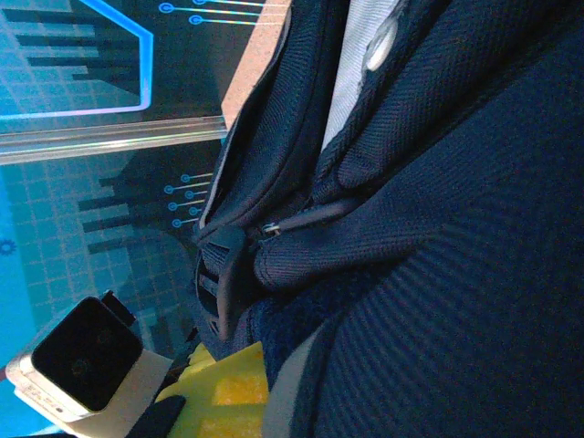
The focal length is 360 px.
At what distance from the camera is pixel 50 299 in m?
0.646

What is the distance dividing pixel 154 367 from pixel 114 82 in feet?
1.734

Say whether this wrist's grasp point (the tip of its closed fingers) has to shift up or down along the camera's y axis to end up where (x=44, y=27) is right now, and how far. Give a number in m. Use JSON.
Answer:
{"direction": "up", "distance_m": 0.267}

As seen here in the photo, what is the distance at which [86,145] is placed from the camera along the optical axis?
0.683m

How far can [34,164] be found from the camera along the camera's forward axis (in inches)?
26.21

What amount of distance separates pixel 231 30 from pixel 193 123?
287 millimetres

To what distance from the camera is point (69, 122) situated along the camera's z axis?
0.646 metres

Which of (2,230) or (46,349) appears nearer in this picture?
(46,349)

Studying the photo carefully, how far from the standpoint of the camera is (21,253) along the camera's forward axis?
640 mm

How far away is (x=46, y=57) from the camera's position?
469 mm

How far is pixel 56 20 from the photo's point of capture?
0.415 metres

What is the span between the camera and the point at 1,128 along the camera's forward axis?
0.602 m

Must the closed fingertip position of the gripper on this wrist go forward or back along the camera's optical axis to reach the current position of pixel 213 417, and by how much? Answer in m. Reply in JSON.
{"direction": "back", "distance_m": 0.034}

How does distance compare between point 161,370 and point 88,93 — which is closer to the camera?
point 161,370

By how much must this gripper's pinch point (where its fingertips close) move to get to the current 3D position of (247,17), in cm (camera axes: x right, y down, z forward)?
(-6.4, -31.8, 39.7)

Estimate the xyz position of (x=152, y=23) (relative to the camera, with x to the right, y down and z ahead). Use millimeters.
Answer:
(-182, -258, 458)

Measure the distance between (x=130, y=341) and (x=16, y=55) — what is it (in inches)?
18.56

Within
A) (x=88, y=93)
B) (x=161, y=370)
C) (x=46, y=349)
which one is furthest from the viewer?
(x=88, y=93)

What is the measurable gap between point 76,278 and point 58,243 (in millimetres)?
74

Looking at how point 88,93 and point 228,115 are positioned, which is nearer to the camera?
point 88,93

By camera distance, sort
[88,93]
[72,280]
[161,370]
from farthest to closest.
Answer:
[72,280] > [88,93] > [161,370]

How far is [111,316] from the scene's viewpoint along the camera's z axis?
0.608 ft

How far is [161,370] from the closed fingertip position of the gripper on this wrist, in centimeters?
12.4

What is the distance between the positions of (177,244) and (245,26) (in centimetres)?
43.9

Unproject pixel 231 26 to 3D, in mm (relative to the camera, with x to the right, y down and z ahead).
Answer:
(-88, -277, 502)

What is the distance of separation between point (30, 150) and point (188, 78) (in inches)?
12.72

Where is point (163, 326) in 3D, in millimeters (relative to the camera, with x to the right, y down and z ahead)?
(-259, 207, 710)
